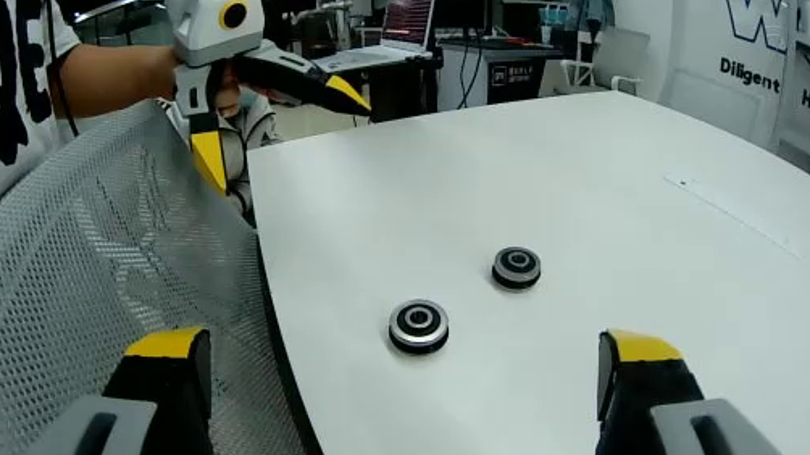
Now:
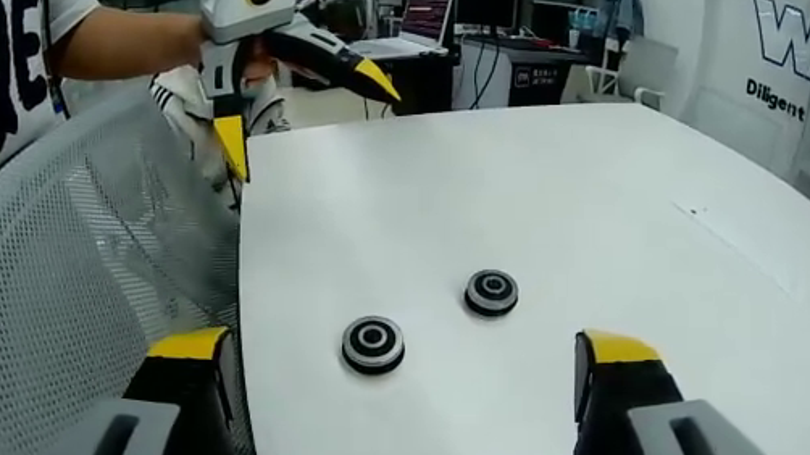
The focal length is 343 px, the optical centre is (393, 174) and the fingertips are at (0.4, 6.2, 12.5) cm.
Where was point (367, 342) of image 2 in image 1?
[414, 324]
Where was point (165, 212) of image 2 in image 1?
[167, 226]
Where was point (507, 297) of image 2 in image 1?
[532, 270]
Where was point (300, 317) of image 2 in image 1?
[338, 309]
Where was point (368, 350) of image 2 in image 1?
[416, 331]
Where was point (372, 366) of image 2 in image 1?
[421, 346]
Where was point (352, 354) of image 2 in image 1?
[401, 336]
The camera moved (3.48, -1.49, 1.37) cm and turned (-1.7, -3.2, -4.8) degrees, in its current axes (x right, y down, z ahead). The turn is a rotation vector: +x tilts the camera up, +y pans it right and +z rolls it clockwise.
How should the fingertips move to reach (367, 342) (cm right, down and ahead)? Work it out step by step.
In image 1: (414, 324)
Lens distortion: small
Corrected for the turn = (414, 324) rotated by (1.7, 3.2, 4.8) degrees = (421, 315)
Shift in x = 421 - 367 = 54 px
Pixels from centre = 421 - 393 = 28 px
Depth = (focal length * move right - pixels from centre * move ahead) / shift = (343 * 3.48 - 28 * 1.37) / 54 = (1193.64 - 38.36) / 54 = 1155.28 / 54 = 21.4 cm
Right of the camera: about -1.8 cm
Down from the camera: about 11.5 cm
Offset = (right, down, depth) - fingertips = (-1.8, 11.5, 21.4) - (0.4, 6.2, 12.5) = (-2.2, 5.3, 8.9) cm
If I closed now, would that point be between the fingertips? no
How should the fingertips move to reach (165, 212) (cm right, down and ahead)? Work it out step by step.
In image 1: (167, 226)
Lens distortion: too large to triangulate
Estimated depth: about 24.5 cm
Right of the camera: about -19.5 cm
Down from the camera: about 3.2 cm
Offset = (right, down, depth) - fingertips = (-19.5, 3.2, 24.5) - (0.4, 6.2, 12.5) = (-19.9, -3.0, 12.0) cm
If I closed now, would that point be between the fingertips? no
